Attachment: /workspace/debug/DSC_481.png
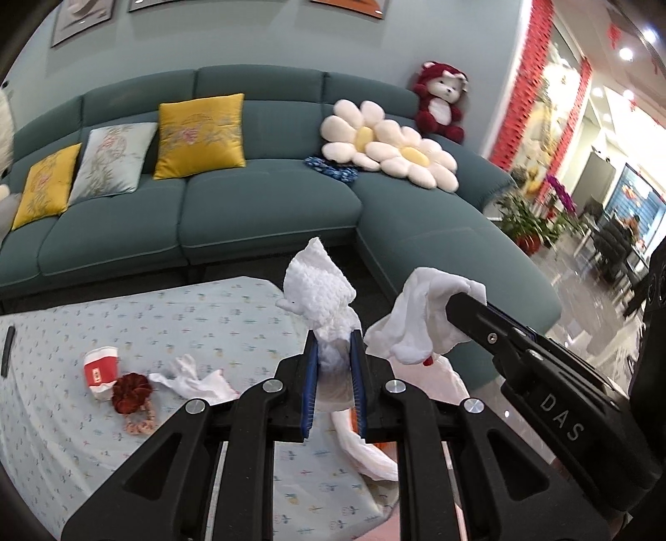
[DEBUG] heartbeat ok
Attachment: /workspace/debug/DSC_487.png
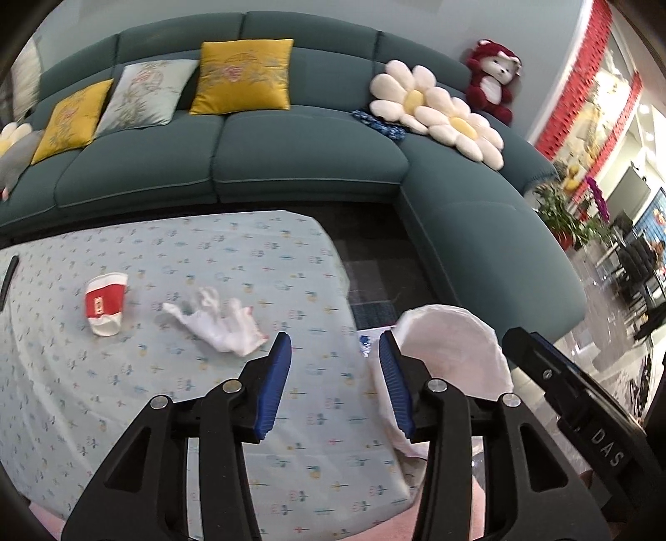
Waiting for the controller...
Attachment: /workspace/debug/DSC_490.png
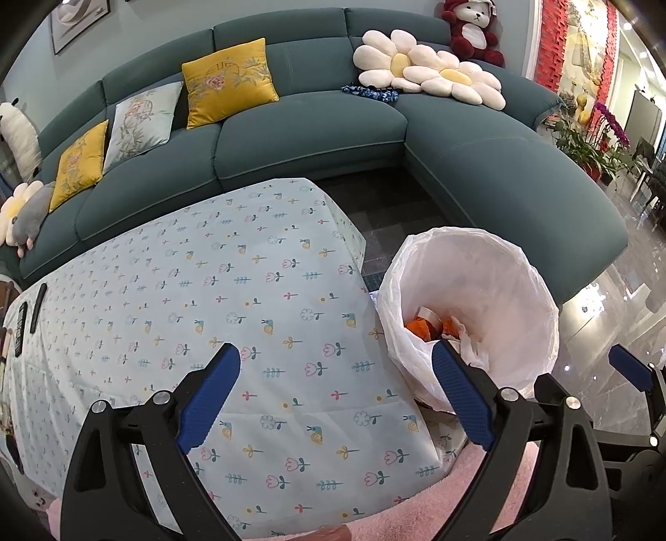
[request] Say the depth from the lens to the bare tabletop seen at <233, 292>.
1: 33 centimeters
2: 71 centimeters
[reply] 1
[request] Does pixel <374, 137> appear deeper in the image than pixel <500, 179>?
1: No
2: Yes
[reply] 2
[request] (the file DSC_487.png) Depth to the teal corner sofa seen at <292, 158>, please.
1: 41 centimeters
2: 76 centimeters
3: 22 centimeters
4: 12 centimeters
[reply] 2
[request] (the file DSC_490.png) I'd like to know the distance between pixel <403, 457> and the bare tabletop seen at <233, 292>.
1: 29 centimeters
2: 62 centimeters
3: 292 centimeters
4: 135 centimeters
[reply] 1
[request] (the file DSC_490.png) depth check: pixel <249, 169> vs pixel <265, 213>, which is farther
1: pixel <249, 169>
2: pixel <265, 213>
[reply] 1
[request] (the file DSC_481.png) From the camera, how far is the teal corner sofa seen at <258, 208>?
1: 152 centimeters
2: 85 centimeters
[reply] 2
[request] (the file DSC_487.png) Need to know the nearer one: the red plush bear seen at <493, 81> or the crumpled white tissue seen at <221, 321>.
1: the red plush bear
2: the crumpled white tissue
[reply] 2
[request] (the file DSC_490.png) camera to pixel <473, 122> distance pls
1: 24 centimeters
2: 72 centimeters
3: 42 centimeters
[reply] 2
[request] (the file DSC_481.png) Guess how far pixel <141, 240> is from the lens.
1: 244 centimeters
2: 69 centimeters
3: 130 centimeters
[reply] 2
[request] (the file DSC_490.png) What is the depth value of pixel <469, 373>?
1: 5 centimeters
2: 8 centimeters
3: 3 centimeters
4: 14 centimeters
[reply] 2
